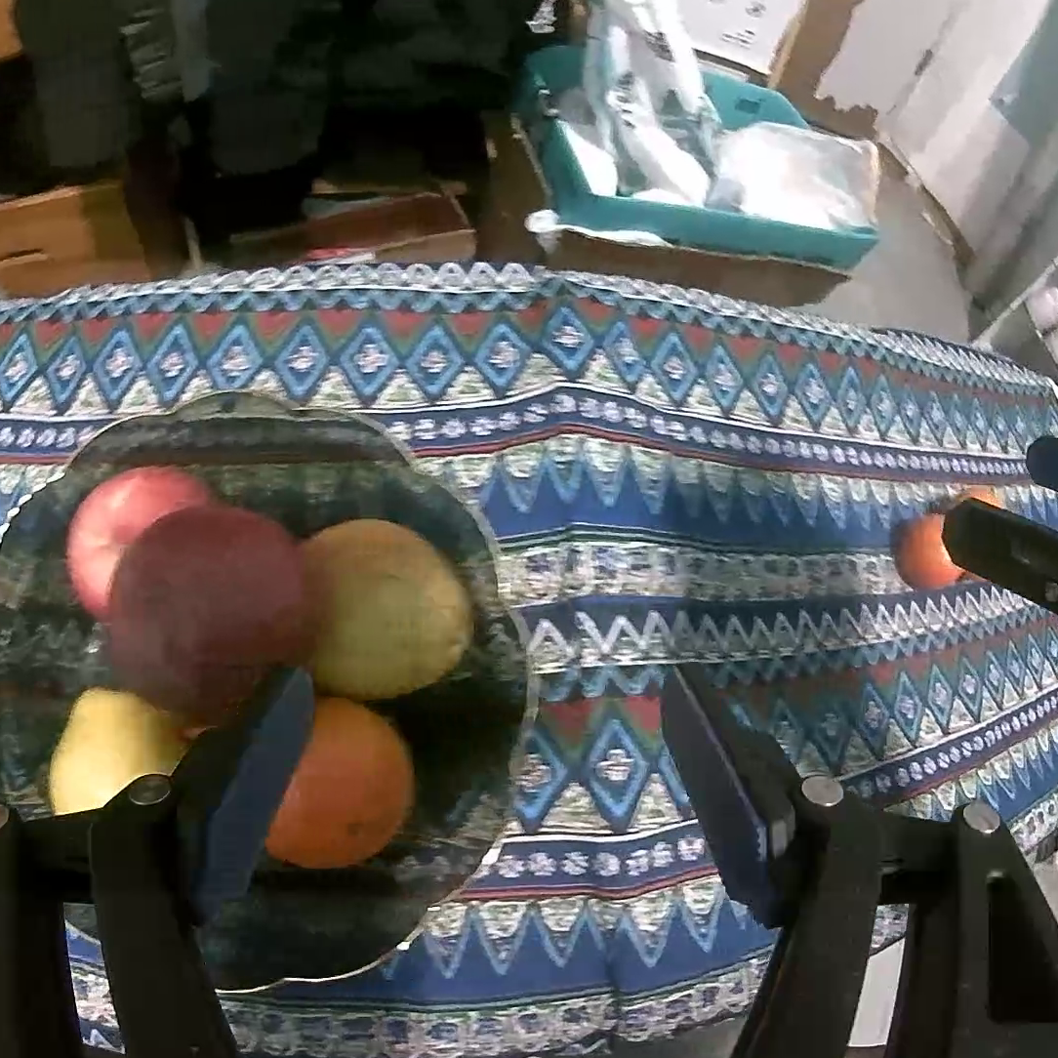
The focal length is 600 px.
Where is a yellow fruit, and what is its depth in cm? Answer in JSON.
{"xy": [391, 600], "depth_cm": 20.2}
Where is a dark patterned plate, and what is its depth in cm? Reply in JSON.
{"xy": [310, 467], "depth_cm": 26.3}
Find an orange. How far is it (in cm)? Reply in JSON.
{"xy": [353, 781], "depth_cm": 18.3}
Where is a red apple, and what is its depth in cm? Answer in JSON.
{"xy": [126, 503], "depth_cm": 20.2}
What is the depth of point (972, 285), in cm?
110.1
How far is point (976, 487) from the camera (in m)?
0.360
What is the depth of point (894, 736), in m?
0.270
